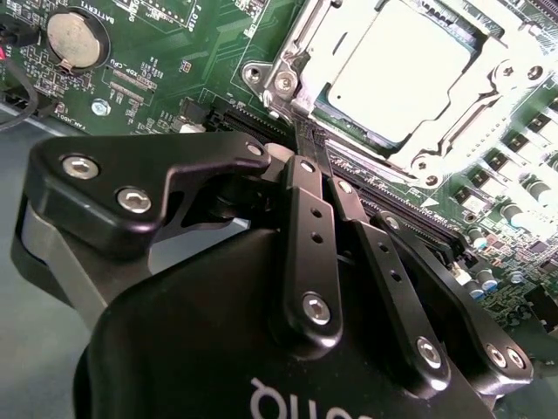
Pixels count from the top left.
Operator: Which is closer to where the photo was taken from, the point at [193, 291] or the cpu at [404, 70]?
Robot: the point at [193, 291]
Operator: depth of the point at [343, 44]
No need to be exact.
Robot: 13 cm
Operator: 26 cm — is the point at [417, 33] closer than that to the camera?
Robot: yes
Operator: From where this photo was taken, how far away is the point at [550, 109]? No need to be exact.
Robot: 14 cm
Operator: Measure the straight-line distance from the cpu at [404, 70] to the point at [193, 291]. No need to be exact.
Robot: 11 cm
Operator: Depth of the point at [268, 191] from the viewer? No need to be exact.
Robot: 12 cm
